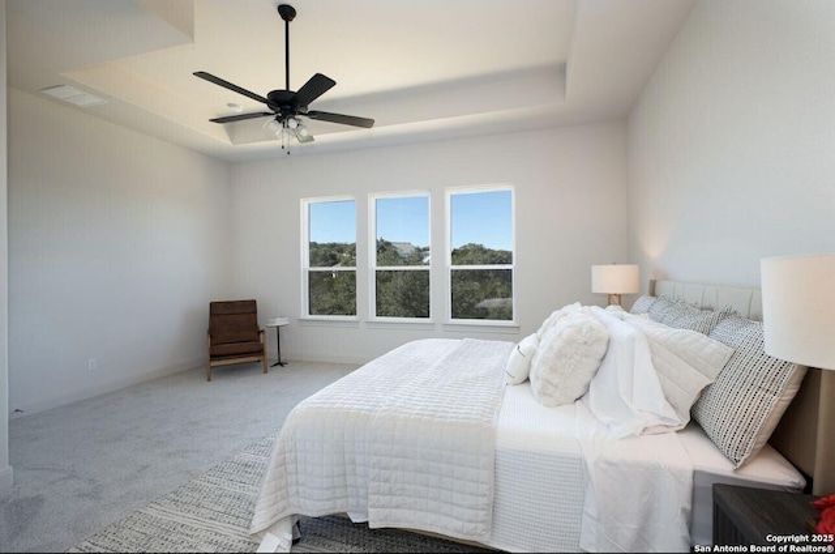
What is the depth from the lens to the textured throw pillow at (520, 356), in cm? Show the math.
Edge pixels: (529, 335), (514, 385)
True size across the view ≈ 27.9 cm
Size in pixels = √((529 - 514)² + (385 - 335)²) = 52 px
Focal length ≈ 380 px
Depth = focal length · true size / size in pixels = 380 · 27.9 / 52 = 203.9 cm
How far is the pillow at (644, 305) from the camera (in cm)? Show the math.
Edge pixels: (629, 312), (657, 297)
True size across the view ≈ 22.3 cm
Size in pixels = √((657 - 629)² + (312 - 297)²) = 32 px
Depth = focal length · true size / size in pixels = 380 · 22.3 / 32 = 264.8 cm
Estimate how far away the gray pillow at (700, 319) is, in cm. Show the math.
Edge pixels: (664, 323), (736, 314)
True size across the view ≈ 34.6 cm
Size in pixels = √((736 - 664)² + (323 - 314)²) = 73 px
Depth = focal length · true size / size in pixels = 380 · 34.6 / 73 = 180.1 cm
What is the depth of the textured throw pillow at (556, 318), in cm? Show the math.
Edge pixels: (536, 336), (578, 301)
True size across the view ≈ 33.5 cm
Size in pixels = √((578 - 536)² + (336 - 301)²) = 55 px
Depth = focal length · true size / size in pixels = 380 · 33.5 / 55 = 231.5 cm
